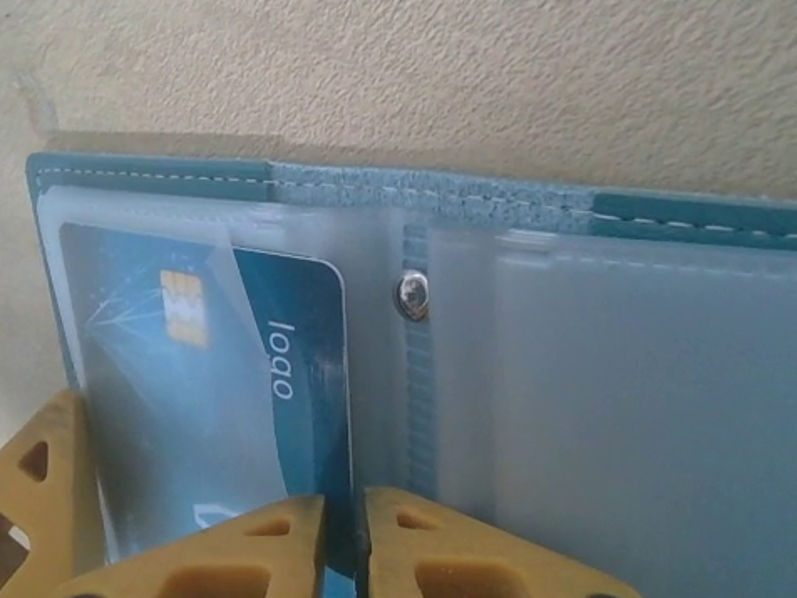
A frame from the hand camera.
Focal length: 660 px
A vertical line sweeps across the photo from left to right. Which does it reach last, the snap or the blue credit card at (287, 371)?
the snap
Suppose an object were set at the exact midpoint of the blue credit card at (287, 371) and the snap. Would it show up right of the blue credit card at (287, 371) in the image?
yes
